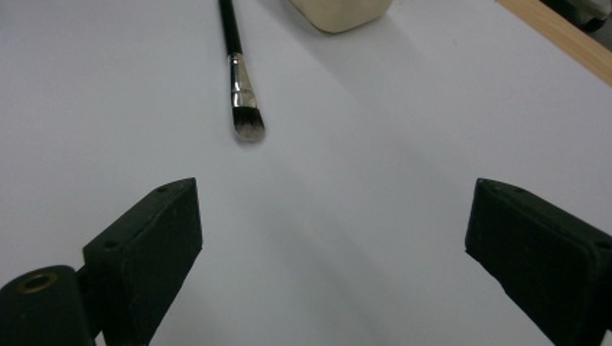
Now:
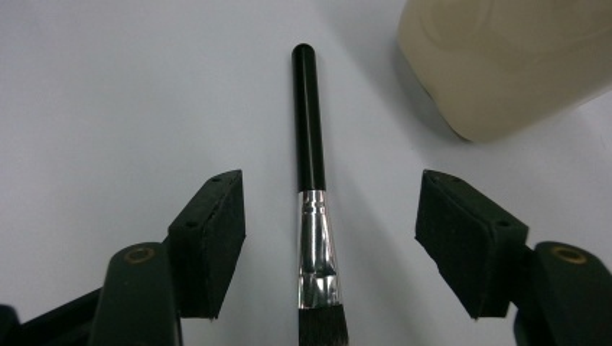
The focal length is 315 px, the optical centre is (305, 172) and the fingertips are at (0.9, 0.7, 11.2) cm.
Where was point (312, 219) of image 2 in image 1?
[236, 68]
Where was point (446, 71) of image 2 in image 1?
out of view
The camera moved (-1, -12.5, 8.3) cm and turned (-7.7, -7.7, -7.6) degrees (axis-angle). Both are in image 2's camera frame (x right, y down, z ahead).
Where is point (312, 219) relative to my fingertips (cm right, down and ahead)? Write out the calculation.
Match in image 1: (236, 68)
Lens distortion: small
Without the rotation = (236, 68) rotated by (7.7, 7.7, 7.6) degrees = (294, 15)
Parallax in y = 15 - 219 = -204 px
Pixels from centre = 15 - 172 = -157 px
Depth = (focal length * move down - pixels from centre * move ahead) / parallax = (315 * (-12.5) - (-157) * 8.3) / (-204) = (-3937.5 - (-1303.1)) / (-204) = -2634.4 / (-204) = 12.9 cm
Right of the camera = (x - centre x) * depth / focal length = (312 - 305) * 12.9 / 315 = 0.3 cm
Down from the camera = (y - centre y) * depth / focal length = (219 - 172) * 12.9 / 315 = 1.9 cm
From the fingertips = (right, down, depth) - fingertips = (0.3, 1.9, 12.9) - (0.9, 0.7, 11.2) = (-0.6, 1.2, 1.7) cm
Between the fingers? maybe
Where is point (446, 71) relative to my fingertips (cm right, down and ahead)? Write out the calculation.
Match in image 1: out of view, so can't triangulate
Depth by eye: about 13.4 cm
Right of the camera = (x - centre x) * depth / focal length = (446 - 305) * 13.4 / 315 = 6.0 cm
Down from the camera = (y - centre y) * depth / focal length = (71 - 172) * 13.4 / 315 = -4.3 cm
From the fingertips = (right, down, depth) - fingertips = (6.0, -4.3, 13.4) - (0.9, 0.7, 11.2) = (5.1, -5.0, 2.2) cm
Between the fingers? no
